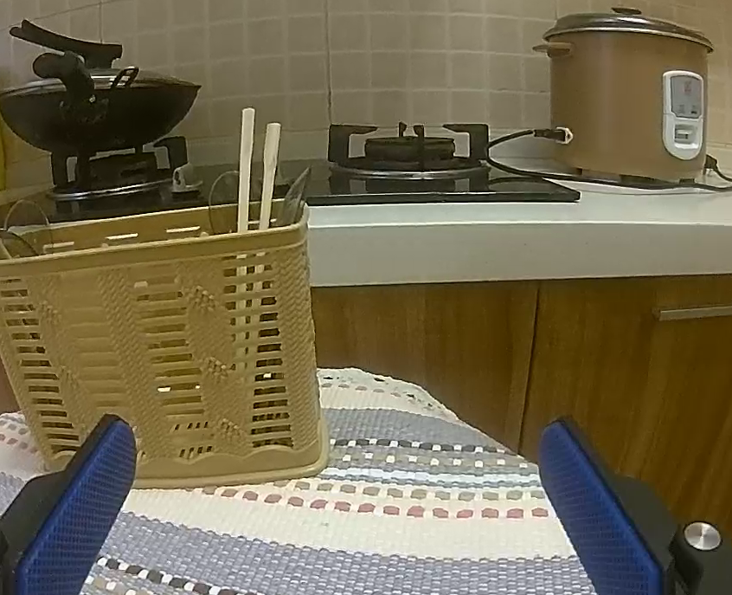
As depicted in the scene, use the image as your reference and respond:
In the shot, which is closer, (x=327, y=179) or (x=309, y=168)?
(x=327, y=179)

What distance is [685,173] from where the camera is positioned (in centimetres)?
65.3

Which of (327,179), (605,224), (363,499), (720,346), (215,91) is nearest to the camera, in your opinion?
(363,499)

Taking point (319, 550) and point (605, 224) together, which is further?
point (605, 224)

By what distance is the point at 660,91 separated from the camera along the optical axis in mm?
606

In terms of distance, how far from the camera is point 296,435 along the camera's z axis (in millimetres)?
286

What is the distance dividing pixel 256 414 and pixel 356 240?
186mm

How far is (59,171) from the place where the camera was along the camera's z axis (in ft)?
2.27

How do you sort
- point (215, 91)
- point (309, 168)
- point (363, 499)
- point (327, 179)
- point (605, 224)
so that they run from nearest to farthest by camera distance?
1. point (363, 499)
2. point (605, 224)
3. point (327, 179)
4. point (309, 168)
5. point (215, 91)

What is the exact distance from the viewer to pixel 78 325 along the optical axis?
0.24 m

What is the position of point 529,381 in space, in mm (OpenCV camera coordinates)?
(160, 82, 498)

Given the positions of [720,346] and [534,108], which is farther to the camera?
[534,108]

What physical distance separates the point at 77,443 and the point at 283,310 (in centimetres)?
15.3

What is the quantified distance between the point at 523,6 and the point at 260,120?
556 mm

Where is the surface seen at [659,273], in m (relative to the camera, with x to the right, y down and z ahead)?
(0.275, -0.021, 0.444)

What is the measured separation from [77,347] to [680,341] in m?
0.54

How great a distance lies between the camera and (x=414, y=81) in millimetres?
935

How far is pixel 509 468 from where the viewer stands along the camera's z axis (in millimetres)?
287

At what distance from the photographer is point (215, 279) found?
244 mm

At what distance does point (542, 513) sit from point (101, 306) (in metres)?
0.25

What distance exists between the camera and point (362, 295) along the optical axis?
449mm

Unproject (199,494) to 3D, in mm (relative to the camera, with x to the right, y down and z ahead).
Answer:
(-93, 112, 277)

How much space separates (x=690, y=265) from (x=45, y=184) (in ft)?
3.62
